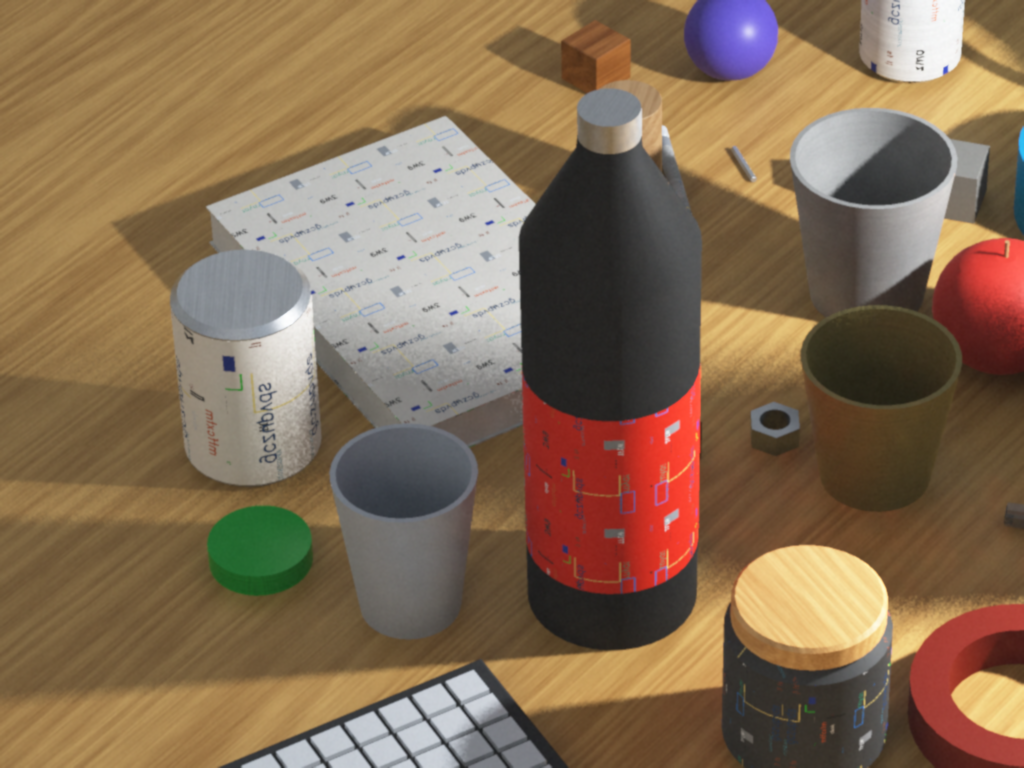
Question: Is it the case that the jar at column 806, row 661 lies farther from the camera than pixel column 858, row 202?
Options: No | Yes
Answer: No

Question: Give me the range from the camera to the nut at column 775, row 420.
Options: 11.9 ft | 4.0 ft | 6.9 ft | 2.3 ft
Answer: 6.9 ft

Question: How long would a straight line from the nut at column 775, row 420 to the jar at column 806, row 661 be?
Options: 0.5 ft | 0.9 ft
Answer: 0.9 ft

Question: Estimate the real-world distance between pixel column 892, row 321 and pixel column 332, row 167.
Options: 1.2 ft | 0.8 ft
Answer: 1.2 ft

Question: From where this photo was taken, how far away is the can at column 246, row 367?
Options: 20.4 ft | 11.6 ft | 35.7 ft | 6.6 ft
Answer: 6.6 ft

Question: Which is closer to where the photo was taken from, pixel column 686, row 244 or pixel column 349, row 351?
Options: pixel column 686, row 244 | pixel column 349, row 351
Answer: pixel column 686, row 244

